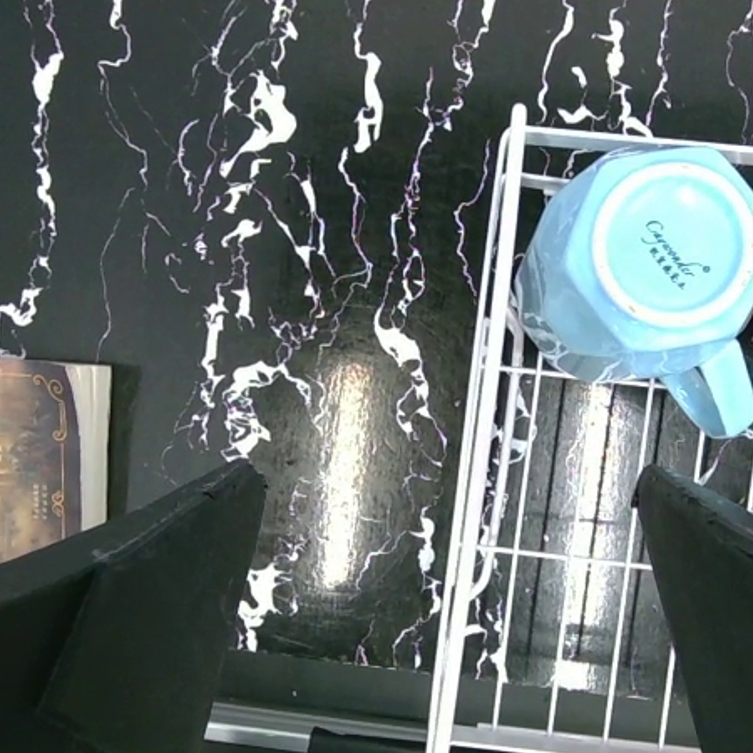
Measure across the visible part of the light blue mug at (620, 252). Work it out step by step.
Real span ≈ 7.0 cm
Endpoints: (542, 218), (752, 311)
Span in pixels = √((752 - 542)² + (311 - 218)²) = 230 px
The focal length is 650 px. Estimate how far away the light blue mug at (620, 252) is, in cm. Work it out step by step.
Depth = focal length · real span / span in pixels = 650 · 7.0 / 230 = 19.8 cm
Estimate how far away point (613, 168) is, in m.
0.190
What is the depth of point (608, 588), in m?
0.346
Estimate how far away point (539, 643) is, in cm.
34.8
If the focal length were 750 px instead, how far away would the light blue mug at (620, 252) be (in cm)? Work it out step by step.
Depth = focal length · real span / span in pixels = 750 · 7.0 / 230 = 22.8 cm
